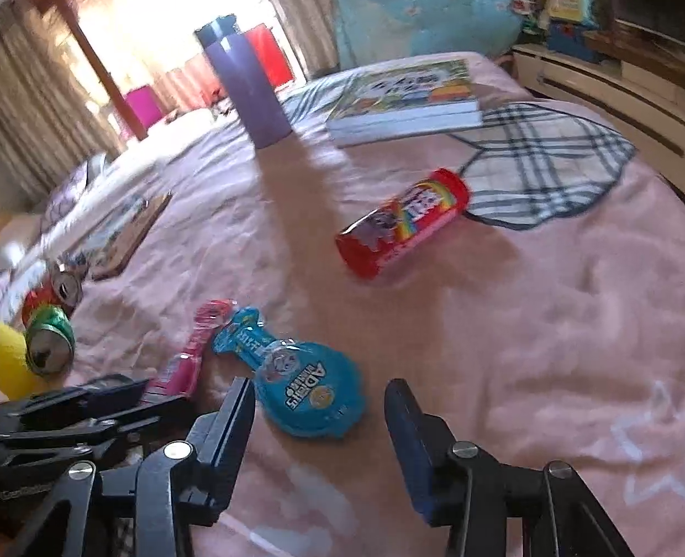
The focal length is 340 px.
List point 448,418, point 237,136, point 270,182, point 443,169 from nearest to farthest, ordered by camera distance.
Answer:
point 448,418 < point 443,169 < point 270,182 < point 237,136

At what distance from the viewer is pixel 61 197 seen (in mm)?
1520

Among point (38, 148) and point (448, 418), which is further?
point (38, 148)

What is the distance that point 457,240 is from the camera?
191mm

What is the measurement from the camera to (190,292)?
0.814ft

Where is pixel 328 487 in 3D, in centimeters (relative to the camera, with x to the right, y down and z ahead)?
(-0.4, 8.5, 12.1)

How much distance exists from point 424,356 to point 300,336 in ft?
0.23

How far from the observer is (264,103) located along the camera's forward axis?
0.39 metres

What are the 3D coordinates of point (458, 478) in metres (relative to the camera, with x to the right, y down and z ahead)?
(0.029, 0.048, 0.070)

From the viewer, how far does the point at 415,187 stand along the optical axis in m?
0.20

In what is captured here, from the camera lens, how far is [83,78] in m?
1.62

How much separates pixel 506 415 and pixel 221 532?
134 millimetres

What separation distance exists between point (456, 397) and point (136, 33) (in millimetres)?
3818

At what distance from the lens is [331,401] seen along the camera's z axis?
130 mm

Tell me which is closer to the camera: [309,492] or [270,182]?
[309,492]

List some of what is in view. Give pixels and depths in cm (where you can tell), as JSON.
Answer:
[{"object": "blue pouch", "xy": [303, 383], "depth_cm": 13.4}, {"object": "red candy tube", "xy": [402, 222], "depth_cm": 19.0}, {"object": "purple bottle", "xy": [248, 84], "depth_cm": 37.2}, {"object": "yellow foam net", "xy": [8, 361]}, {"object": "red can", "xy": [52, 292], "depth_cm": 30.2}, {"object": "green can", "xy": [49, 341], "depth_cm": 24.0}]

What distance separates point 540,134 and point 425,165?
114 mm

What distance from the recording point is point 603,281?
0.451ft
